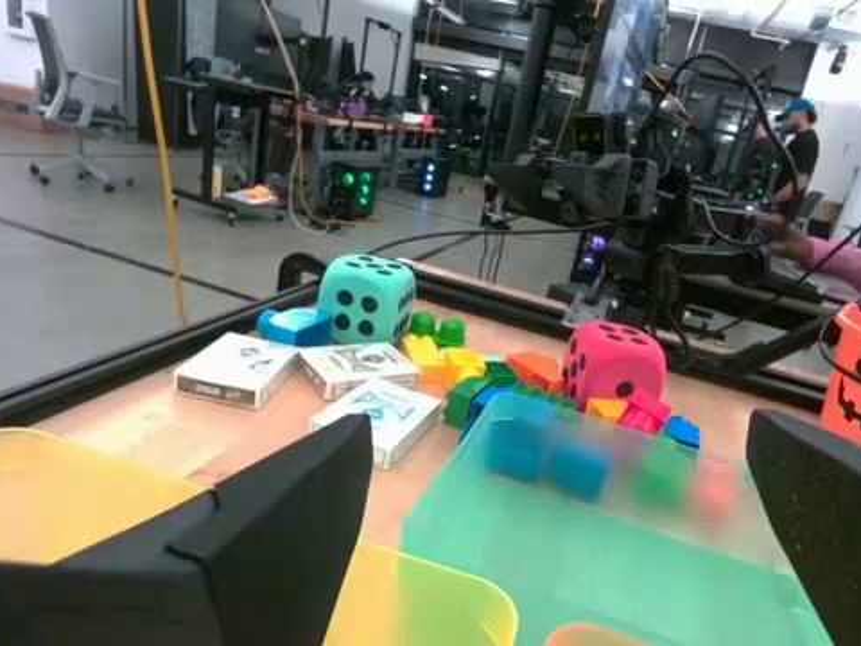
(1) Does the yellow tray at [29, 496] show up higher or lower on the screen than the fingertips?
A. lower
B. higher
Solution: A
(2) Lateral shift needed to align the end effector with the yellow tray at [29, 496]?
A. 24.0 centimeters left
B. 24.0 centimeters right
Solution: A
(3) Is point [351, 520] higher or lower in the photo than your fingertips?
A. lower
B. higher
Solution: A
